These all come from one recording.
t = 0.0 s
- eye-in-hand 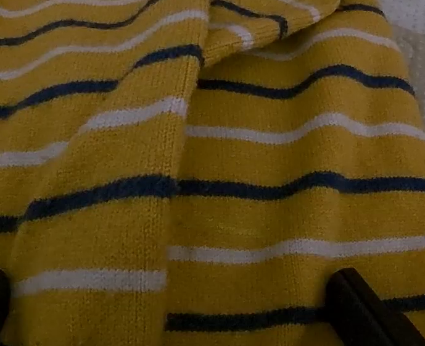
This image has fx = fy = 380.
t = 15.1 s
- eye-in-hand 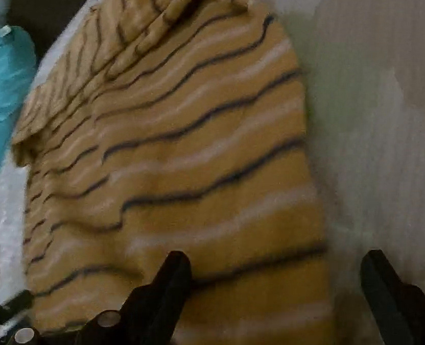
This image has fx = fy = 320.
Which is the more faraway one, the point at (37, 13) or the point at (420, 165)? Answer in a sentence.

In terms of distance to the camera, between the point at (37, 13) and the point at (420, 165) the larger belongs to the point at (37, 13).

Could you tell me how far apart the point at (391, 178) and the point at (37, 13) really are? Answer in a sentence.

The Euclidean distance from the point at (391, 178) to the point at (37, 13) measures 76.9 cm.

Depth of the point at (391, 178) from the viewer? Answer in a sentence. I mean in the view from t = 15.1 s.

The camera sees the point at (391, 178) at a depth of 10.3 cm.

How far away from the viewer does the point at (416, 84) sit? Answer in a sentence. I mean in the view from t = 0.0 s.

The point at (416, 84) lies at roughly 15.3 cm from the camera.

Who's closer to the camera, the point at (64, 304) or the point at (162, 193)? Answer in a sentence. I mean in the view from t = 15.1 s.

Weighing the point at (64, 304) against the point at (162, 193) for camera distance, the nearer is the point at (162, 193).

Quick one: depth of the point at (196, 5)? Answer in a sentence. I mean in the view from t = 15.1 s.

The camera sees the point at (196, 5) at a depth of 21.9 cm.

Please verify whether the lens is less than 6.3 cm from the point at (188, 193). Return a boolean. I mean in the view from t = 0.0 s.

false

